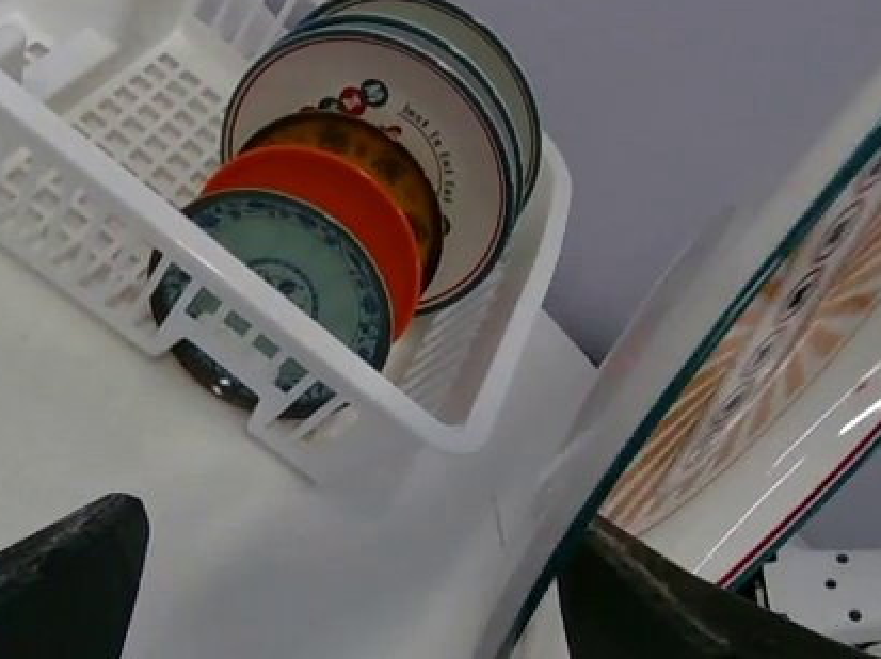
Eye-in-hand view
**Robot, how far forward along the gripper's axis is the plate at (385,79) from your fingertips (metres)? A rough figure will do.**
0.39 metres.

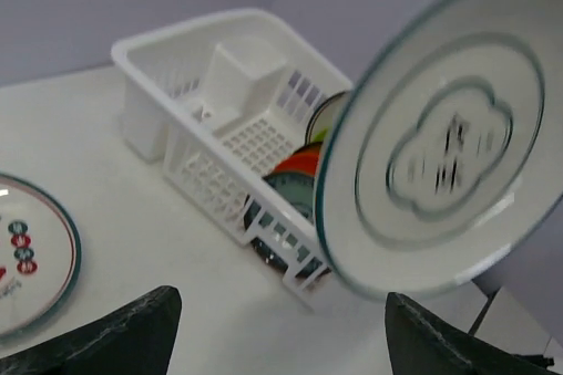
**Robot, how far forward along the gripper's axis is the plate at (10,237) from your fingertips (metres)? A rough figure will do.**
0.21 metres.

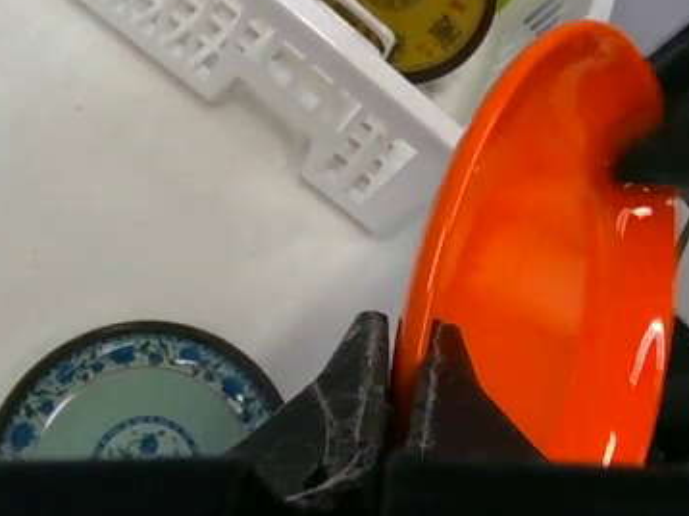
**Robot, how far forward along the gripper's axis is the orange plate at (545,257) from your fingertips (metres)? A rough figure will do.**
0.04 metres.

